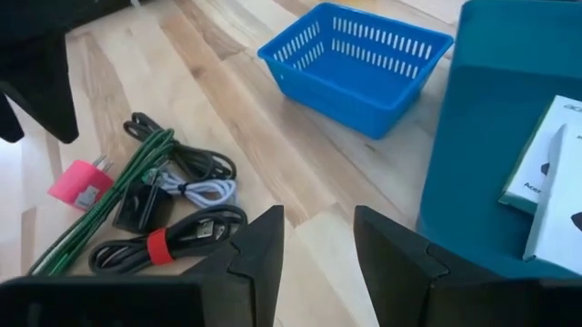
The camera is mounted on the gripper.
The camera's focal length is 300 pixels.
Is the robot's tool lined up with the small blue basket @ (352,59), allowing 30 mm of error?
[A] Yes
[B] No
[B] No
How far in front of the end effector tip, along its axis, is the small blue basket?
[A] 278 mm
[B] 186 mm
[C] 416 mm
[A] 278 mm
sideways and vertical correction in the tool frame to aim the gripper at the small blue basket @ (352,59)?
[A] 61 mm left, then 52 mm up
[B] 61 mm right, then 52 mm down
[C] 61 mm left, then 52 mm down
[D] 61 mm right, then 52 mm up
[D] 61 mm right, then 52 mm up
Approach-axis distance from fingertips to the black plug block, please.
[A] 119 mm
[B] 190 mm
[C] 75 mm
[A] 119 mm
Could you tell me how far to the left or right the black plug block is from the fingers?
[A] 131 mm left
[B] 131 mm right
[A] 131 mm left
